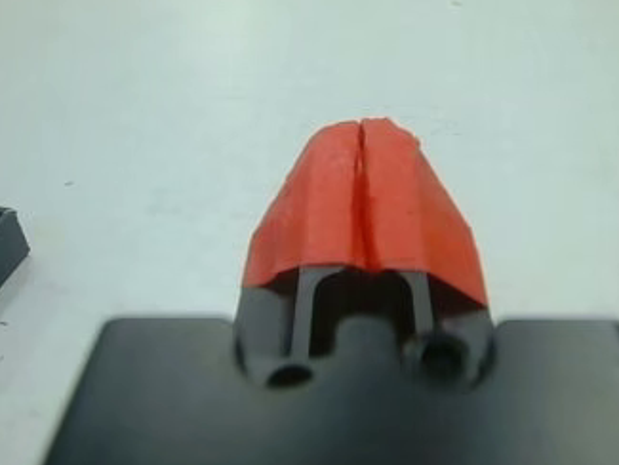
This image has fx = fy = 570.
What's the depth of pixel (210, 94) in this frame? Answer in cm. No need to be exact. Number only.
32

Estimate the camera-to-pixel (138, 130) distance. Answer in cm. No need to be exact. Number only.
29

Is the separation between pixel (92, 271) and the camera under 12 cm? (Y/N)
N

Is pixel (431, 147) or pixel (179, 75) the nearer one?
pixel (431, 147)

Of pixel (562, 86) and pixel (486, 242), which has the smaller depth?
pixel (486, 242)

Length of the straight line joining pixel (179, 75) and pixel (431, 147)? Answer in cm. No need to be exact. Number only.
16

